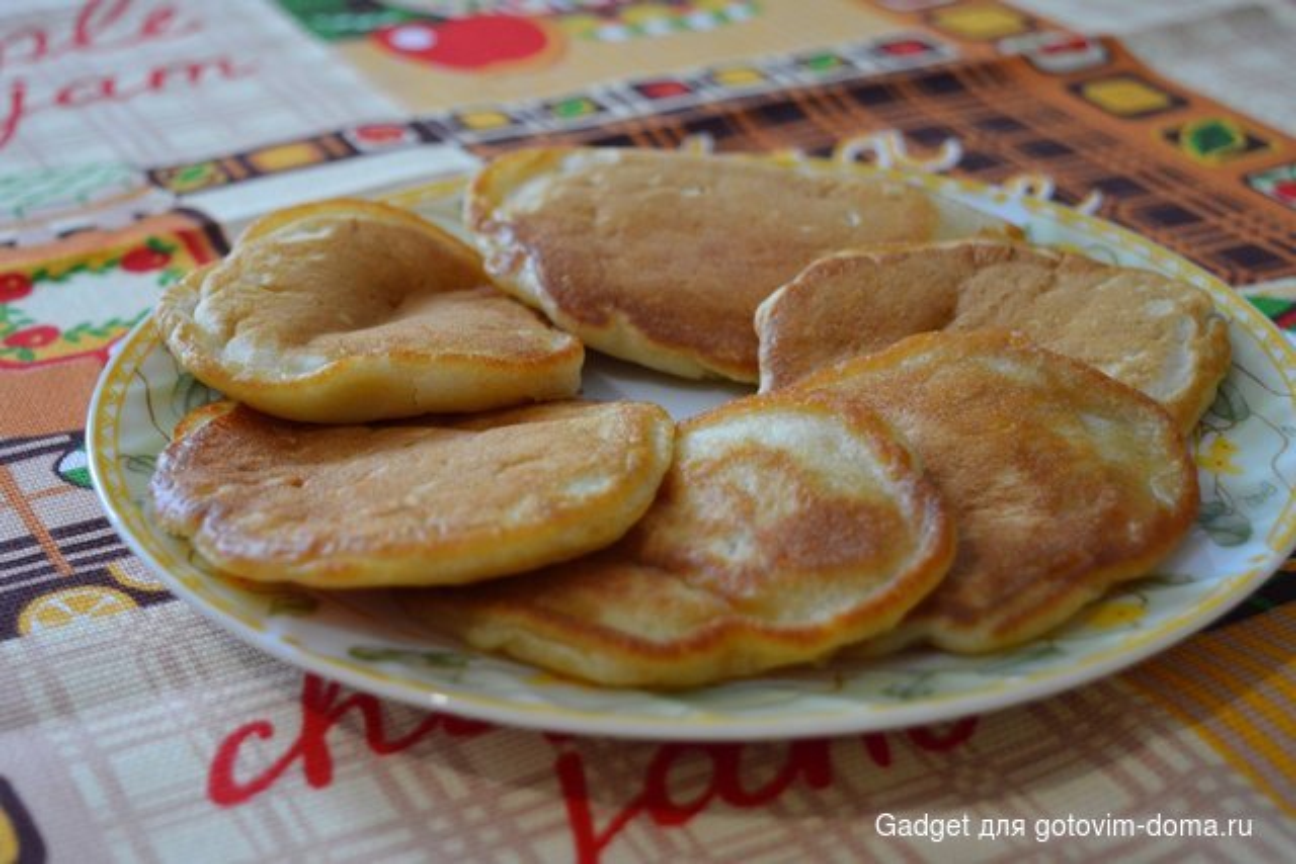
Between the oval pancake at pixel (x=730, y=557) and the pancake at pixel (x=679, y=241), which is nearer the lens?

The oval pancake.

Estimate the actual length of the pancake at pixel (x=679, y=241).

12.1 centimetres.

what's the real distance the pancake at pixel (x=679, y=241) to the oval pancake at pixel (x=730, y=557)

13.1 centimetres.

